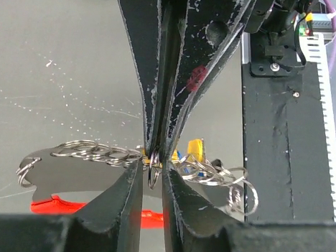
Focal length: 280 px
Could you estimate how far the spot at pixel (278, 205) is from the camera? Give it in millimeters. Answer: Somewhere near 388 millimeters.
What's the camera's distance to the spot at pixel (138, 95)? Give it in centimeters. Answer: It's about 43.6 centimeters away.
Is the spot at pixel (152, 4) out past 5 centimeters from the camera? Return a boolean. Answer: true
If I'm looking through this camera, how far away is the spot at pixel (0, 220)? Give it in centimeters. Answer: I'd say 3.3 centimeters.
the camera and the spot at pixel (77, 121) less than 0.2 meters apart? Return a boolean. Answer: false
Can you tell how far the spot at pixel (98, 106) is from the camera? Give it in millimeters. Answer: Around 431 millimeters.
